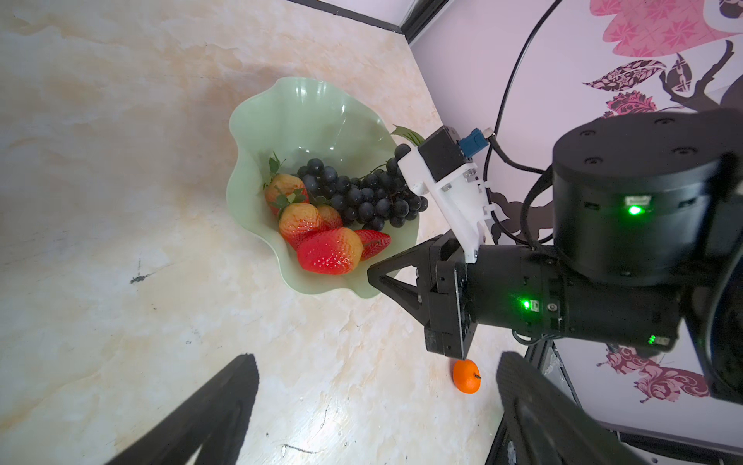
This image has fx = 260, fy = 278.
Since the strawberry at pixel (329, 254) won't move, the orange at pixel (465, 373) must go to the left in the image to meet it.
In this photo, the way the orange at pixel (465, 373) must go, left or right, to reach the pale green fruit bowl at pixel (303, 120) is left.
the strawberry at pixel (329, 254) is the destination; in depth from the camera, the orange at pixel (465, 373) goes closer
